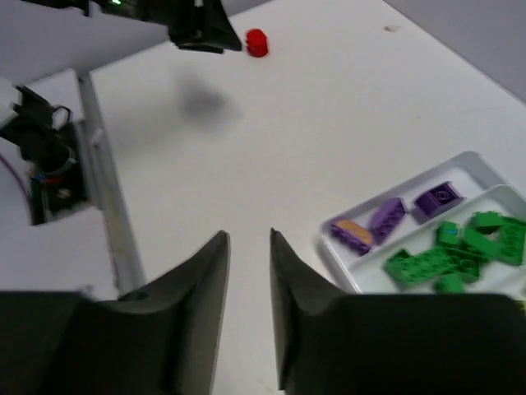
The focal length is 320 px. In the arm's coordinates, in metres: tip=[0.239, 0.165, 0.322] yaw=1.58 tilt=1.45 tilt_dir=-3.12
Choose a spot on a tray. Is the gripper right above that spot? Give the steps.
Tray: at (358, 273)
Where the gripper would land: (286, 343)
Offset right in the picture ≈ 0.101 m
Offset up in the picture ≈ 0.087 m
Picture right, in the arm's axes = (cos(yaw), sin(yaw)) = (cos(1.58), sin(1.58)) = (-0.009, 1.000)
Picture up, in the arm's axes = (-sin(yaw), cos(yaw)) = (-1.000, -0.009)
Move = offset right × picture right + offset up × picture up = 0.101 × (-0.009, 1.000) + 0.087 × (-1.000, -0.009) = (-0.088, 0.100) m
Target = tip + move = (0.239, 0.165) + (-0.088, 0.100) = (0.151, 0.265) m
Length of the move = √((-0.088)² + 0.100²) = 0.133 m
Lined up (within 0.02 m)? 0.133 ≥ 0.02, so no
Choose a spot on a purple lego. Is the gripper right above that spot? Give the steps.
Purple lego: at (389, 214)
Where the gripper would land: (286, 343)
Offset right in the picture ≈ 0.150 m
Offset up in the picture ≈ 0.162 m
Picture right, in the arm's axes = (cos(yaw), sin(yaw)) = (cos(1.58), sin(1.58)) = (-0.009, 1.000)
Picture up, in the arm's axes = (-sin(yaw), cos(yaw)) = (-1.000, -0.009)
Move = offset right × picture right + offset up × picture up = 0.150 × (-0.009, 1.000) + 0.162 × (-1.000, -0.009) = (-0.163, 0.149) m
Target = tip + move = (0.239, 0.165) + (-0.163, 0.149) = (0.076, 0.314) m
Length of the move = √((-0.163)² + 0.149²) = 0.221 m
Lined up (within 0.02 m)? 0.221 ≥ 0.02, so no
